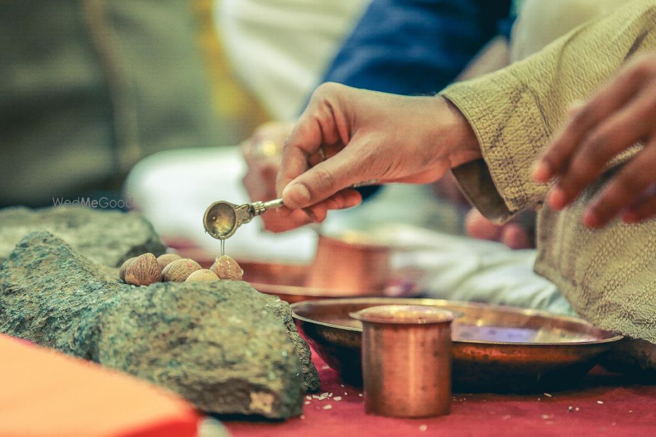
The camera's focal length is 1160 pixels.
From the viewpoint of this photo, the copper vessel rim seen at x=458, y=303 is 97 centimetres away.
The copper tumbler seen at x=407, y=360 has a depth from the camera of 74 centimetres.
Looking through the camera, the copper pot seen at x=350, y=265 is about 119 centimetres away.
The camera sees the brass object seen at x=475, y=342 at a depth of 78 centimetres.
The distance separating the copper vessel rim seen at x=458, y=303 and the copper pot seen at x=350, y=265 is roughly 24 centimetres.
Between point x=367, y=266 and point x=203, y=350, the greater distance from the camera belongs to point x=367, y=266.
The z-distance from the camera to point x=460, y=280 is 123 centimetres.
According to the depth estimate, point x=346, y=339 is 80 centimetres from the camera.
